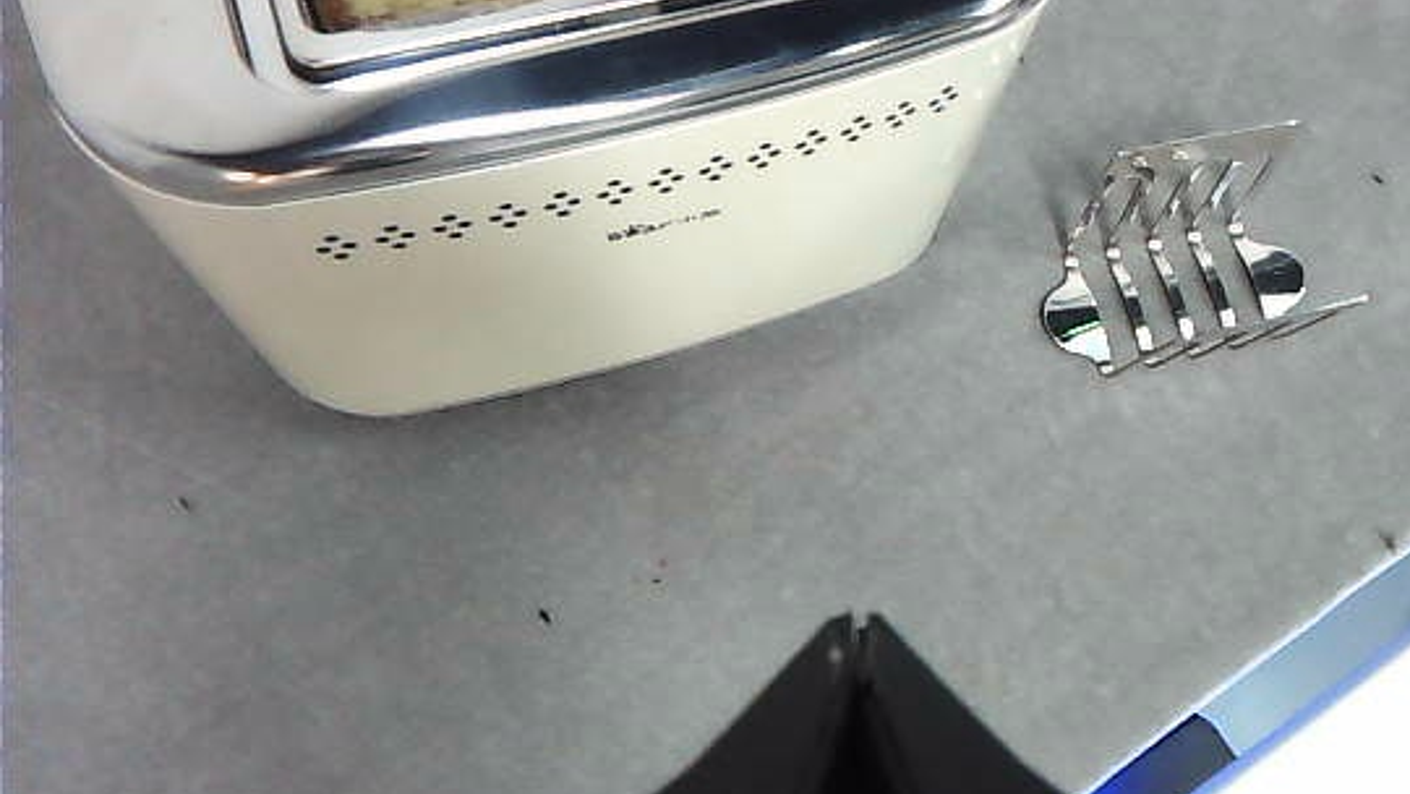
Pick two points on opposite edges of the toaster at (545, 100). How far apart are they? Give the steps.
Physical span ≈ 22.7 cm
Edges: (56, 100), (996, 100)
Span in the image = 996 - 56 = 940 px
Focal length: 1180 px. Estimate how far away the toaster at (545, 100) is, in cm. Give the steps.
Depth = focal length * physical span / span in the image = 1180 * 22.7 / 940 = 28.5 cm
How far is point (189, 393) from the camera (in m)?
0.41
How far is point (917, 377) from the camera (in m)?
0.45
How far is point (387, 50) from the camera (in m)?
0.26
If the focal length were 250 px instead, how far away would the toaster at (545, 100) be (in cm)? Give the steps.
Depth = focal length * physical span / span in the image = 250 * 22.7 / 940 = 6.0 cm
